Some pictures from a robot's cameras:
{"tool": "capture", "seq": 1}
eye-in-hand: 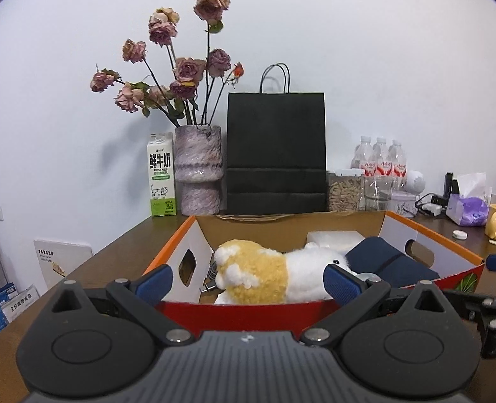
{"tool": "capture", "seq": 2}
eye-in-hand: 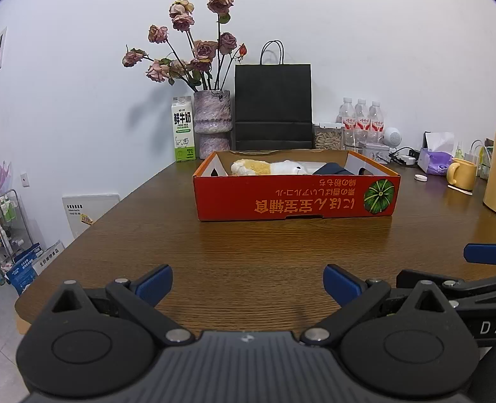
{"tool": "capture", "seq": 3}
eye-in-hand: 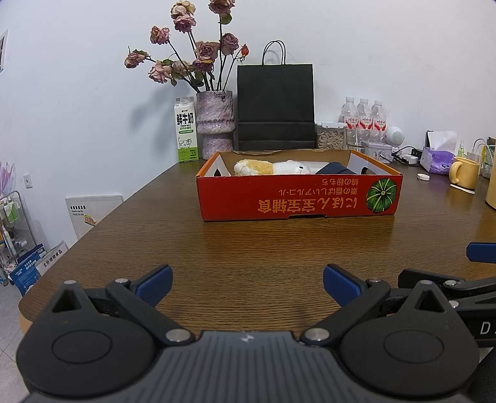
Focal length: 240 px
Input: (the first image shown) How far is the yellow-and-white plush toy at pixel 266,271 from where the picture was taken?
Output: About 0.184 m.
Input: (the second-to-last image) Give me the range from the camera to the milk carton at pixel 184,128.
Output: That's 0.786 m.
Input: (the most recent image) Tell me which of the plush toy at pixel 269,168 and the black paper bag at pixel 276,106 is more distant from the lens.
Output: Looks like the black paper bag.
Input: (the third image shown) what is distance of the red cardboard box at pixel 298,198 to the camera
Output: 0.342 m or so.
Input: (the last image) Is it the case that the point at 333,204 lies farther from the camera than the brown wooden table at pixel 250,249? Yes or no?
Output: yes
